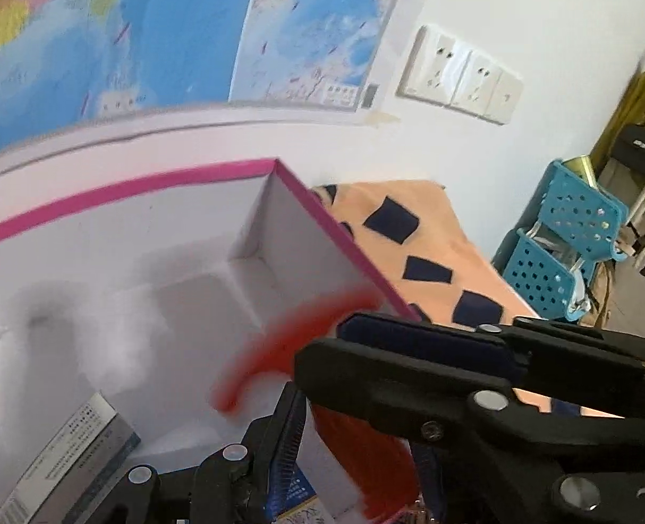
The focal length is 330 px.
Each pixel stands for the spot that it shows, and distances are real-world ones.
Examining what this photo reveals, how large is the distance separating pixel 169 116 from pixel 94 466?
0.788ft

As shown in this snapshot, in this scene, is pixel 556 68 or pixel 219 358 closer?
pixel 219 358

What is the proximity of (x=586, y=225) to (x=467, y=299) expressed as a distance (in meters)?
0.546

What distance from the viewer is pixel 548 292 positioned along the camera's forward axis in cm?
70.8

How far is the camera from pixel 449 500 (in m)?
0.058

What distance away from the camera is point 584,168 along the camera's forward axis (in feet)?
1.898

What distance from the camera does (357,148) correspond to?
1.137ft

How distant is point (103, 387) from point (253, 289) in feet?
0.509

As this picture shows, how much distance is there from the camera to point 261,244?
0.309 m

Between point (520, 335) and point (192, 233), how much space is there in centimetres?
24.4

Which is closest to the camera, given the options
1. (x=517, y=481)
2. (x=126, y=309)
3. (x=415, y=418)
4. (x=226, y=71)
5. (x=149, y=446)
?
(x=517, y=481)

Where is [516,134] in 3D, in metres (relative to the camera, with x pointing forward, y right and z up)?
(0.481, 0.335, 0.242)

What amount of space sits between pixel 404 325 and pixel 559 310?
0.845 meters

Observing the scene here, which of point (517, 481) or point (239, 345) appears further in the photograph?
point (239, 345)

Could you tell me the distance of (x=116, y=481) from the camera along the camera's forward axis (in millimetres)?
144

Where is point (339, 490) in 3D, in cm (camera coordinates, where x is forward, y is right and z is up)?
(15.9, 0.7, -13.4)

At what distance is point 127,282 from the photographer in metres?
0.246

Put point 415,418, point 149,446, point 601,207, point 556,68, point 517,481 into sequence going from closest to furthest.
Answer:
point 517,481 < point 415,418 < point 149,446 < point 556,68 < point 601,207

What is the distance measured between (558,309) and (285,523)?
0.844m

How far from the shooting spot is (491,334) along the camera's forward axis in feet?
0.283

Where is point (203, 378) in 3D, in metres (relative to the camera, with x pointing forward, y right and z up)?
(0.219, -0.089, -0.083)

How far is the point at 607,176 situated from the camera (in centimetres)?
76.8

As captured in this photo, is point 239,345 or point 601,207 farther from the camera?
point 601,207
